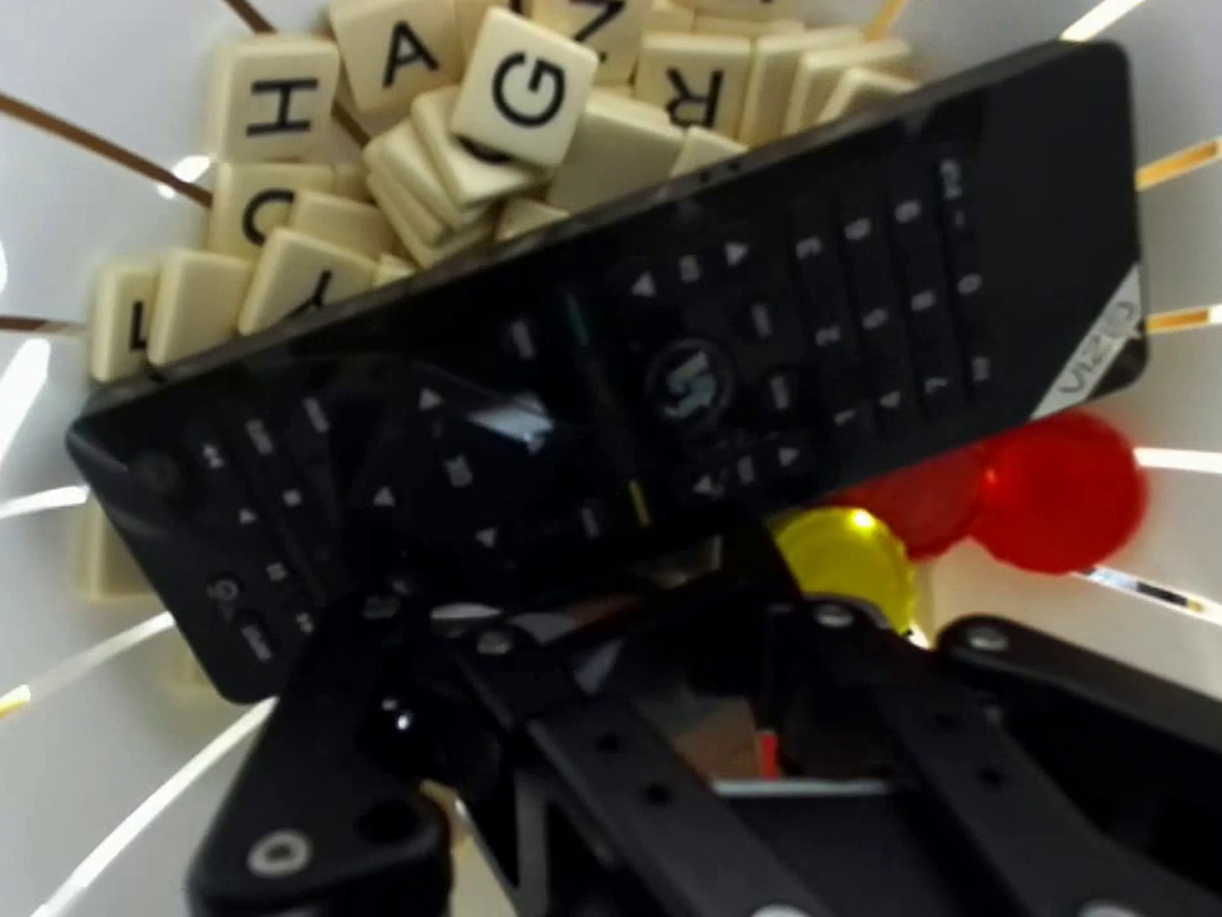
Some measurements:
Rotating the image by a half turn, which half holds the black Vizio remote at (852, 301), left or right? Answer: left
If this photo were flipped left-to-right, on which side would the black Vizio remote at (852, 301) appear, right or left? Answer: left
